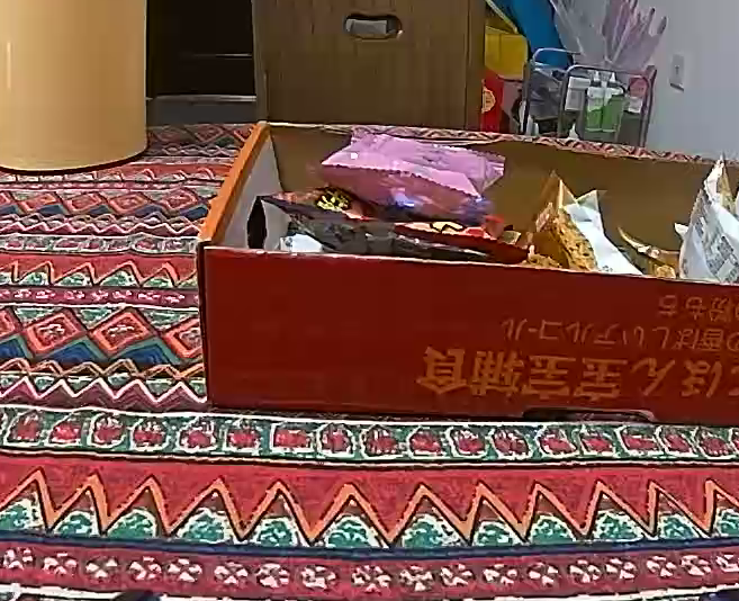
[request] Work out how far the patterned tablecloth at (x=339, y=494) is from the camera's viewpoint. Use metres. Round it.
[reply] Around 0.29 metres.
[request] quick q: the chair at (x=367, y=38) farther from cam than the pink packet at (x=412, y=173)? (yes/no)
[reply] Yes.
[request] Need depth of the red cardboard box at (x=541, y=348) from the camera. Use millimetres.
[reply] Around 328 millimetres.
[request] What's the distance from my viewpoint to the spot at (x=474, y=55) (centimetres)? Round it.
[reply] Around 134 centimetres.
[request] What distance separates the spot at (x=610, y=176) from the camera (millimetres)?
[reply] Around 526 millimetres.
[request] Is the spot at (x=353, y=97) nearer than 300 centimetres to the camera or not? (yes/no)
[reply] Yes.
